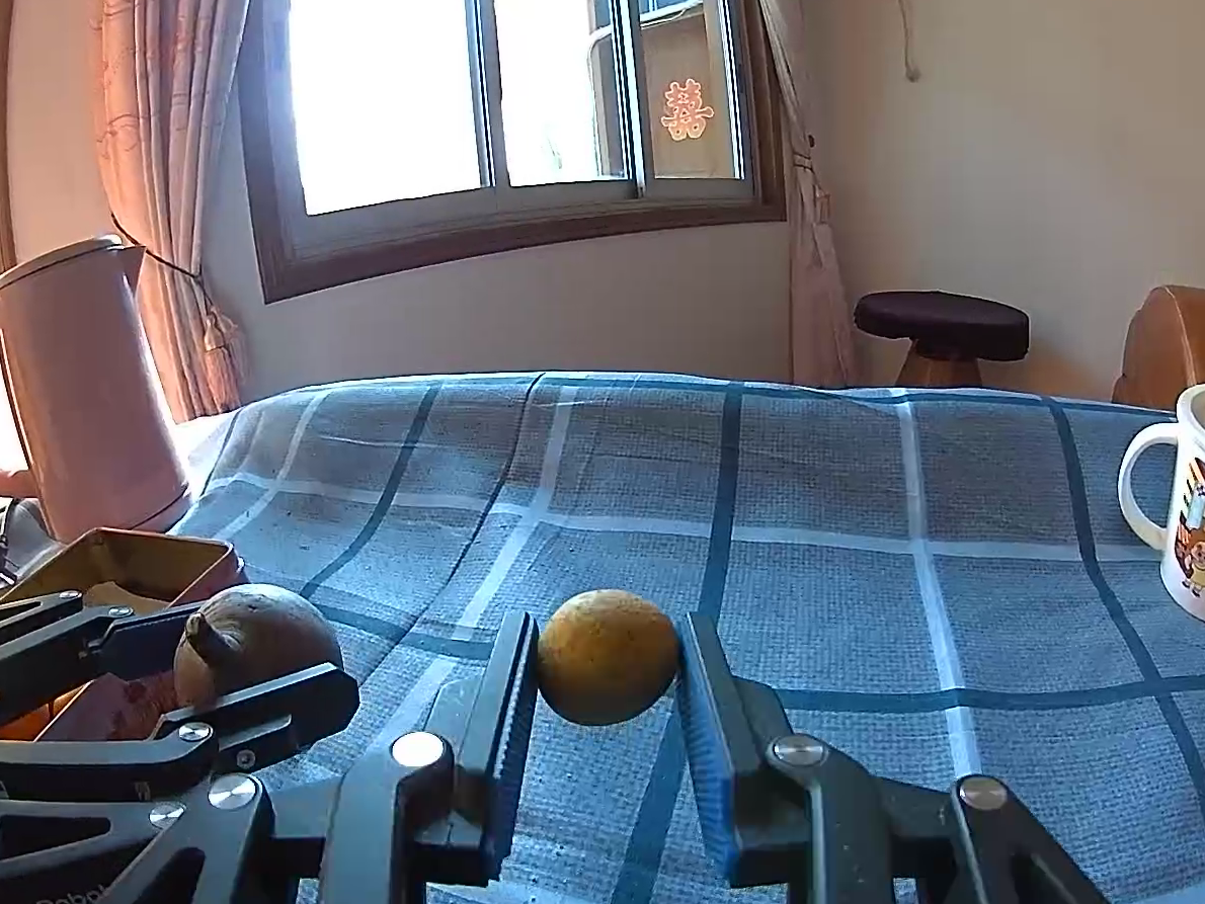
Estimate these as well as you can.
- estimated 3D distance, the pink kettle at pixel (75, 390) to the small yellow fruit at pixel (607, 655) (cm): 45.2
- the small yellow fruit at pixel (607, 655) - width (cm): 2.6
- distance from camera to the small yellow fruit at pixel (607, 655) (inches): 4.1
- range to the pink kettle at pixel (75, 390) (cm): 32.8
